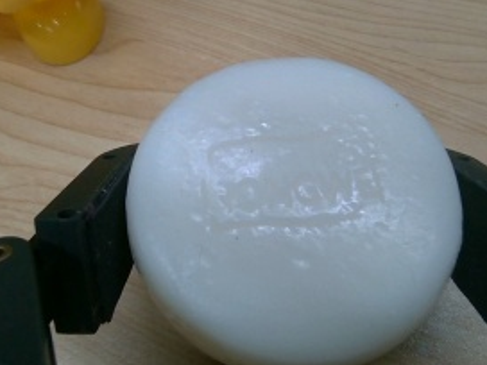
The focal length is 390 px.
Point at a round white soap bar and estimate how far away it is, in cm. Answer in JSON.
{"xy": [296, 210], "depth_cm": 6.8}
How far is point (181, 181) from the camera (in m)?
0.072
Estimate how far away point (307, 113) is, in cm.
7.6
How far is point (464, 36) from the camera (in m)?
0.150
